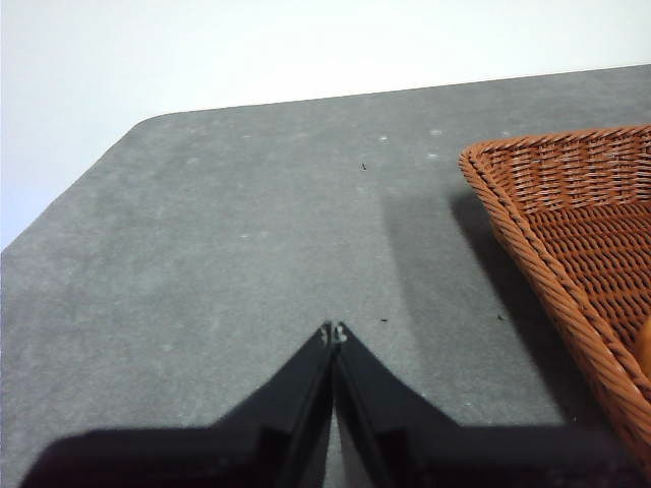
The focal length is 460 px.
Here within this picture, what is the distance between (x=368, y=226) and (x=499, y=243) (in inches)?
4.30

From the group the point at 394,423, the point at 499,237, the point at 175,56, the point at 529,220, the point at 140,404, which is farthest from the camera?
the point at 175,56

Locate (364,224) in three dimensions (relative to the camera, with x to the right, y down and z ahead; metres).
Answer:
(0.028, -0.018, 0.408)

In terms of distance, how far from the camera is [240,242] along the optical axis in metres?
0.401

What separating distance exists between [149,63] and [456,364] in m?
0.648

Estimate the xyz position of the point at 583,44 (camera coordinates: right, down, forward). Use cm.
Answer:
(38.2, -30.7, 70.9)

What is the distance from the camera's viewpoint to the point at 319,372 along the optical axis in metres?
0.098

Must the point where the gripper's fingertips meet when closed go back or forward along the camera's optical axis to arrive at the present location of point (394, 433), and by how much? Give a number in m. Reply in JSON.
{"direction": "back", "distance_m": 0.071}

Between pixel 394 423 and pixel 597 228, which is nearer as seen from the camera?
pixel 394 423

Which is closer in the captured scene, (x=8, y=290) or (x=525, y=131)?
(x=8, y=290)

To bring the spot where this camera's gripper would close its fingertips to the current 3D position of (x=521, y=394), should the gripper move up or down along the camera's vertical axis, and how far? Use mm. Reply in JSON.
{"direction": "down", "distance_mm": 54}

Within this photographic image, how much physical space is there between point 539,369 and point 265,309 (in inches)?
6.97

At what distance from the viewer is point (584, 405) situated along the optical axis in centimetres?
23.9

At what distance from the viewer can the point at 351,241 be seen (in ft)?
1.269

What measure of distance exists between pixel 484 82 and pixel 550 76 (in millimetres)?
100

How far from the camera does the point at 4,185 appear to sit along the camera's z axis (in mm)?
709

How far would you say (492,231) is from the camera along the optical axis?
0.378 m

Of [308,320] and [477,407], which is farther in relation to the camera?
[308,320]

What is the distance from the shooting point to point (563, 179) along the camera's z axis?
1.225 ft

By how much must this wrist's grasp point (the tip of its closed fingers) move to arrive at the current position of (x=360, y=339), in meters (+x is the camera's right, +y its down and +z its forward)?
(0.017, 0.033, 0.161)

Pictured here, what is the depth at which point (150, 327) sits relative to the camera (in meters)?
0.320

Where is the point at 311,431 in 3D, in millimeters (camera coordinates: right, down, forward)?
(-4, 36, 88)

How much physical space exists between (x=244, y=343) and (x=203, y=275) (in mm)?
90

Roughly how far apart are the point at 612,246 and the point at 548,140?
9.5cm

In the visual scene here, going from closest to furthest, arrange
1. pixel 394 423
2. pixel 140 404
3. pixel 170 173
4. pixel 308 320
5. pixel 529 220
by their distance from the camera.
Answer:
1. pixel 394 423
2. pixel 140 404
3. pixel 308 320
4. pixel 529 220
5. pixel 170 173

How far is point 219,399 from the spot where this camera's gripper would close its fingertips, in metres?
0.159

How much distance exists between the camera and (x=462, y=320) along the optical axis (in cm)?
29.8
